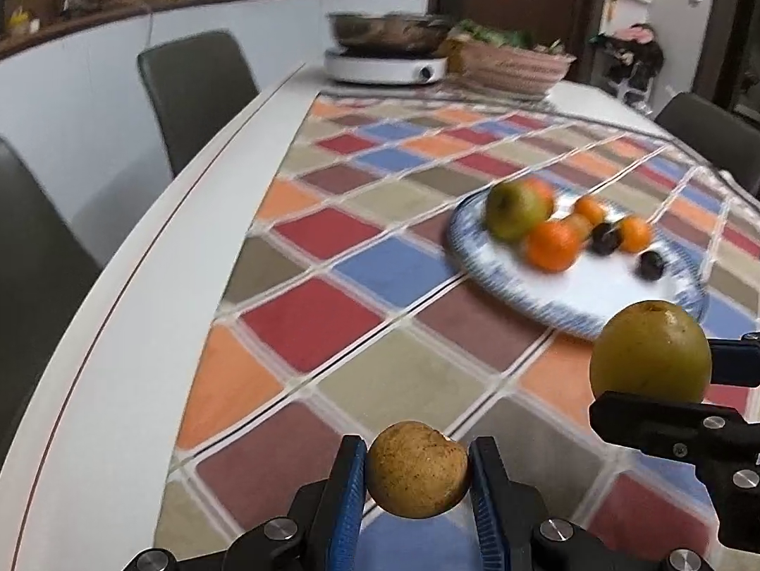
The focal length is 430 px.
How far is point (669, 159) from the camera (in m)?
0.62
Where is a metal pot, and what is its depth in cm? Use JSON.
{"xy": [386, 47], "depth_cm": 67.3}
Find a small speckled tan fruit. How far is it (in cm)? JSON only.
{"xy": [418, 471], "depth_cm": 10.2}
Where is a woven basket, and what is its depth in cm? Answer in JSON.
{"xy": [515, 61], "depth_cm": 66.0}
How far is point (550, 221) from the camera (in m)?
0.30
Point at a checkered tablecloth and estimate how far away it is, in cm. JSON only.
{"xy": [352, 310], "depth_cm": 26.4}
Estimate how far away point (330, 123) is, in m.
0.53
